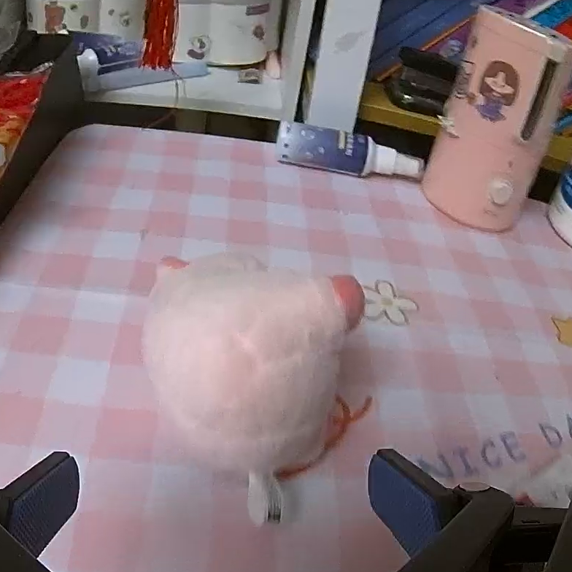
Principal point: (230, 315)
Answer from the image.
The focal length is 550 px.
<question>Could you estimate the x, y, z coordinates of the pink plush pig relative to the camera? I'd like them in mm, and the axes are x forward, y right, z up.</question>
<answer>(184, 9, -10)</answer>
